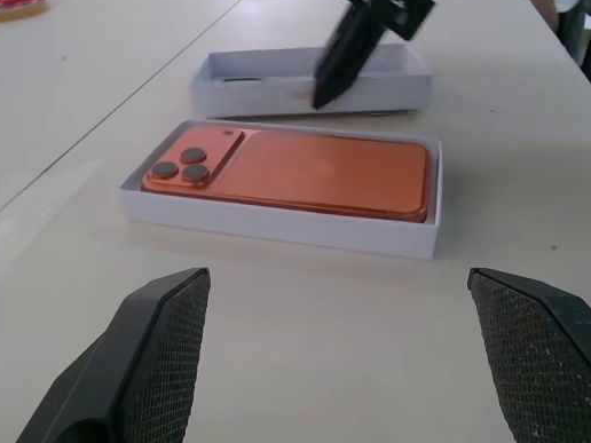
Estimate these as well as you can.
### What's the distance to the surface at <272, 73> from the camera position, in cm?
The surface at <272, 73> sits about 41.3 cm away.

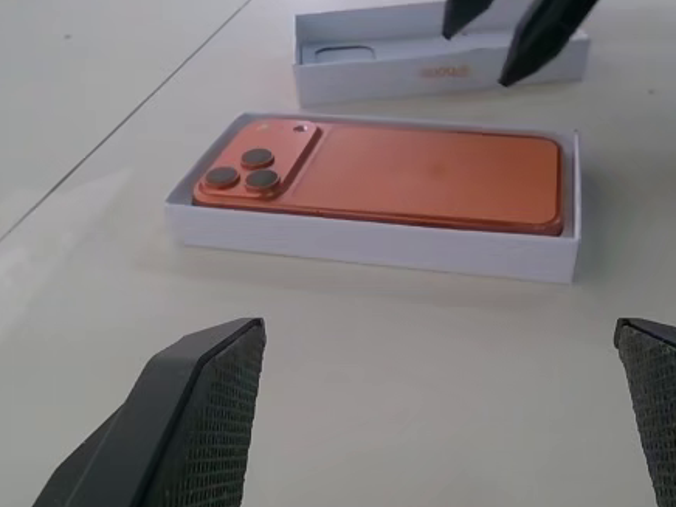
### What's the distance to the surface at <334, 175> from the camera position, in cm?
The surface at <334, 175> sits about 27.2 cm away.

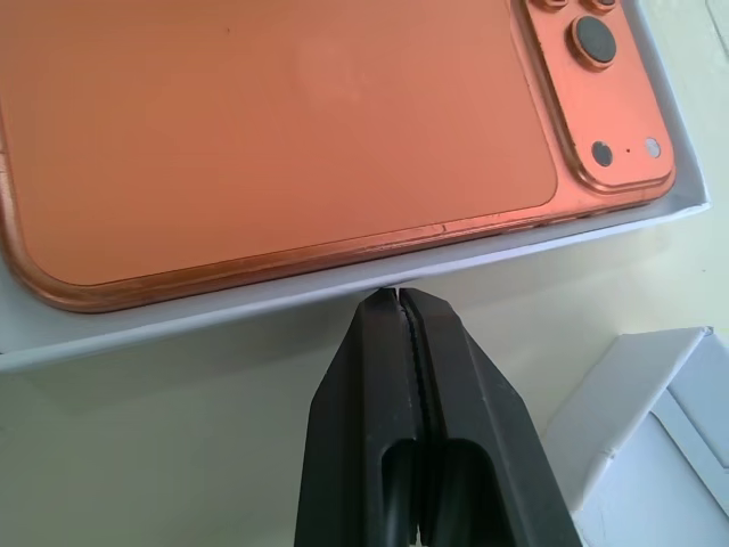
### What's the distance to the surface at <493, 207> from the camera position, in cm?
The surface at <493, 207> sits about 10.7 cm away.

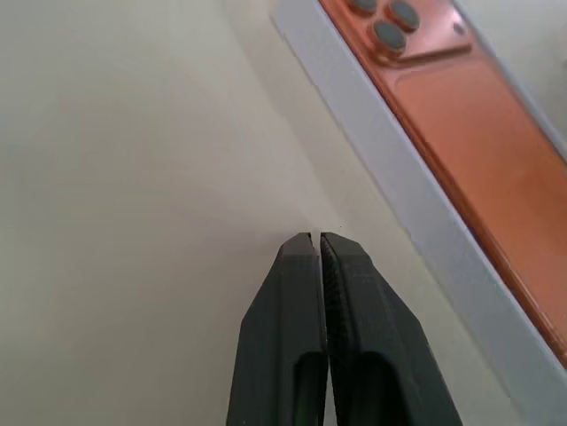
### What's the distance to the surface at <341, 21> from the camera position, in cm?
The surface at <341, 21> sits about 11.3 cm away.

